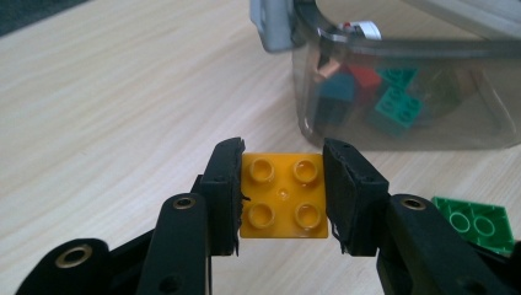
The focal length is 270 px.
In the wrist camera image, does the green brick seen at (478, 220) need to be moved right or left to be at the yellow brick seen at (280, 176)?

left

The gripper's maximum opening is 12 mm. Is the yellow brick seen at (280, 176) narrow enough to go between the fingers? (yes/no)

no

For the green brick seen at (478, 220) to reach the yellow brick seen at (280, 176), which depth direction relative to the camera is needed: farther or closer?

closer

